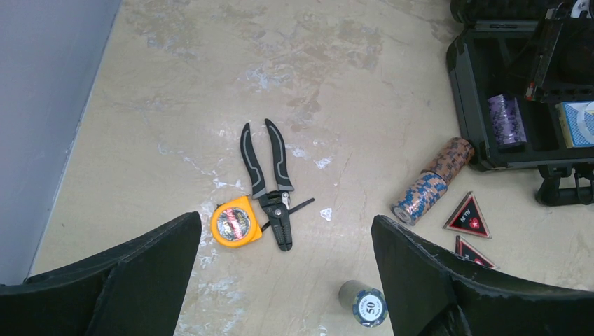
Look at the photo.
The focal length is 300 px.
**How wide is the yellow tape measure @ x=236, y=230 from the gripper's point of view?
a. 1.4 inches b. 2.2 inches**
b.

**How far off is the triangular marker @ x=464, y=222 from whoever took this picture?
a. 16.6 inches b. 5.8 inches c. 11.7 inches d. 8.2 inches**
a.

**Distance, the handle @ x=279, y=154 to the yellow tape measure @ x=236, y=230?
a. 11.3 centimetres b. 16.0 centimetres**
a.

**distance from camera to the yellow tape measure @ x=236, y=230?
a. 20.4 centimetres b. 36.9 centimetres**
b.

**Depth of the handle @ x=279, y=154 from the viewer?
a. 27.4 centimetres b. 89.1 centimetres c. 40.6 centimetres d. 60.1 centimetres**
c.

